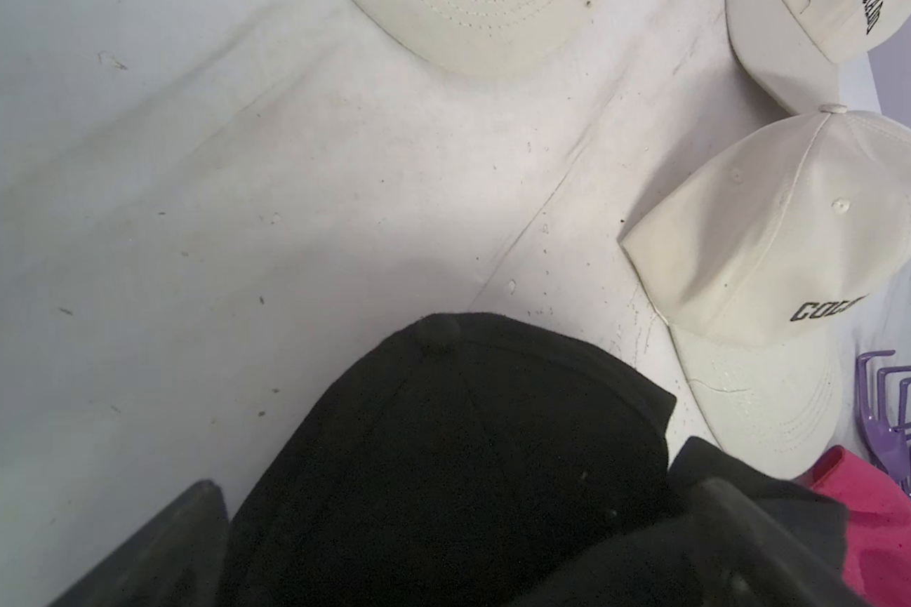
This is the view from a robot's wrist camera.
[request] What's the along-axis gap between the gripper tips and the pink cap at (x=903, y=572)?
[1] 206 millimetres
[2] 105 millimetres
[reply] 2
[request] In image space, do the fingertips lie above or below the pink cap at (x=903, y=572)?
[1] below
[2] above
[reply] 2
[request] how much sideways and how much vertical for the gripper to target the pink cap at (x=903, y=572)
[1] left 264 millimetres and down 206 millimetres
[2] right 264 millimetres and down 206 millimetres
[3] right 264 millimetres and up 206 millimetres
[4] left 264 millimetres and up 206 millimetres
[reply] 2
